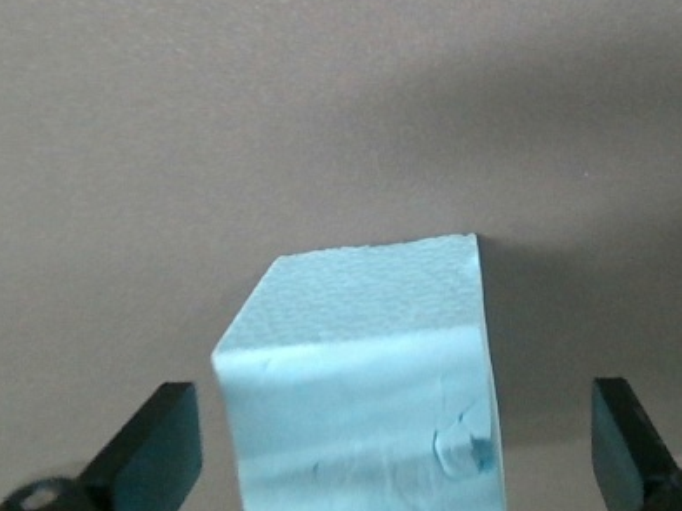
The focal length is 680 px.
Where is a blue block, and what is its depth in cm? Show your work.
Pixel: (352, 362)
Edge pixels: (231, 431), (494, 401)
Span in pixels = √((494 − 231)² + (431 − 401)²) = 265 px
Real span ≈ 5.4 cm
Depth = focal length × real span / span in pixels = 680 × 5.4 / 265 = 13.9 cm
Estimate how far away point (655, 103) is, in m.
0.18
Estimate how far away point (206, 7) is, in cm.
18.1
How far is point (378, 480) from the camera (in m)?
0.14
